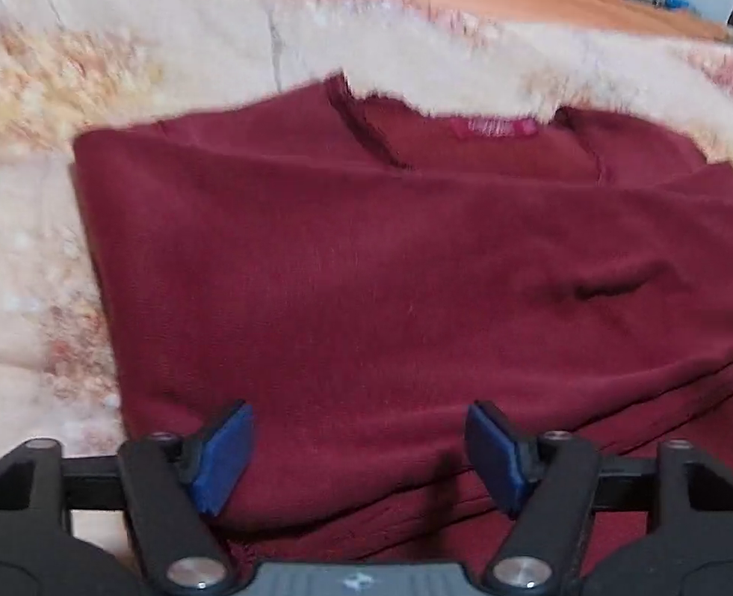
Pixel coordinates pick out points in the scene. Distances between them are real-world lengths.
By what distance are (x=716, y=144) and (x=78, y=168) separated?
0.548 metres

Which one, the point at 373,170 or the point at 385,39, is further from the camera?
the point at 385,39

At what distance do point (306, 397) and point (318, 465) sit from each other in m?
0.024

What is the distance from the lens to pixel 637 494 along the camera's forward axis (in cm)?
8.6

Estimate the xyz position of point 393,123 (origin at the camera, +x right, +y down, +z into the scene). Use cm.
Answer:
(1.4, -9.1, 27.9)

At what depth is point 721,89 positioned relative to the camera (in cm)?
54.3

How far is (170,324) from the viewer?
6.94 inches

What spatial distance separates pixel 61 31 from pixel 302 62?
14.8cm

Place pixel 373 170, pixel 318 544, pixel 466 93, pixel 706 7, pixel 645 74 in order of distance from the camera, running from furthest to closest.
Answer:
1. pixel 706 7
2. pixel 645 74
3. pixel 466 93
4. pixel 373 170
5. pixel 318 544

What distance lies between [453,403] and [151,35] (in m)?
0.266

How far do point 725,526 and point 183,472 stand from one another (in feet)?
0.288

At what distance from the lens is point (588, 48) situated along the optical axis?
516 millimetres

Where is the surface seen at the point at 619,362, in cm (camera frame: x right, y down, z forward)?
(10.9, 2.8, 22.2)

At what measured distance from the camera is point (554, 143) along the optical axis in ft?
1.048

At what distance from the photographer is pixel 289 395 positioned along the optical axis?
17.7 cm

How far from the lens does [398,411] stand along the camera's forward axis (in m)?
0.183

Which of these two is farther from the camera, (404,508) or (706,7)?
(706,7)

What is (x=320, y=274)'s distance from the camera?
204mm

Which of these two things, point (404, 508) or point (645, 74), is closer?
point (404, 508)

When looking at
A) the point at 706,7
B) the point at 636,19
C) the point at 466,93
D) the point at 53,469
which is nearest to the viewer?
the point at 53,469

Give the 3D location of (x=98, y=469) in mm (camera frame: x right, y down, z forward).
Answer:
(-47, 31, 87)

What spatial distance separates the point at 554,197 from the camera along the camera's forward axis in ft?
0.864

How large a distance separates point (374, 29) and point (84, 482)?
338mm
